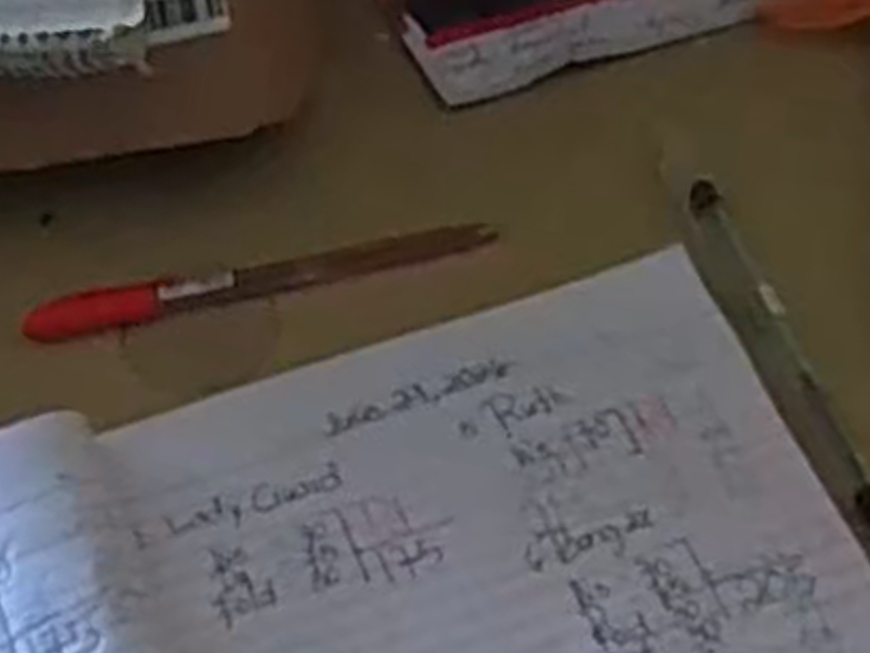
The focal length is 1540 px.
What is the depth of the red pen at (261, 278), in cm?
49.2
